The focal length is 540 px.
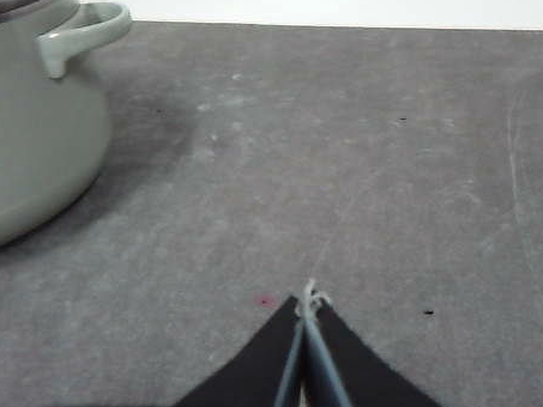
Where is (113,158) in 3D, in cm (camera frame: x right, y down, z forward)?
(-12.2, -3.5, 43.1)

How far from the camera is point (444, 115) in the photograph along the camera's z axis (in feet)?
1.574

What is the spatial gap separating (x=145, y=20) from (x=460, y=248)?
583 millimetres

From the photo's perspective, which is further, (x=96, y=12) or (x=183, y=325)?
(x=96, y=12)

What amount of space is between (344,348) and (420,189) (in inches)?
11.69

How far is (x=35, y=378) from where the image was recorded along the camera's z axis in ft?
0.849

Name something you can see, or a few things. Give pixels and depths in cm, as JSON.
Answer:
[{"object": "pot", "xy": [2, 146], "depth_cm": 29.5}]

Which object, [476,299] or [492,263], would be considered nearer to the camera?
[476,299]

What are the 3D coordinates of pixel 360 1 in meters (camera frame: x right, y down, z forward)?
(0.115, -0.261, 0.693)

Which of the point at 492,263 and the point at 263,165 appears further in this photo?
the point at 263,165

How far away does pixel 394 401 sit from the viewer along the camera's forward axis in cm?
8.1

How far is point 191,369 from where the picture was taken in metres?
0.258

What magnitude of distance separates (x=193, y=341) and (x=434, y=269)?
0.141m

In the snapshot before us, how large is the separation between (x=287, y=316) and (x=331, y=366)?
2.4cm

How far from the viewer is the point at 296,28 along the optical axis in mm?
717

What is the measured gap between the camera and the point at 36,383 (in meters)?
0.257

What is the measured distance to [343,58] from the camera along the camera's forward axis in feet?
2.010

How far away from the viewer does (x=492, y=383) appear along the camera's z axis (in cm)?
24.1
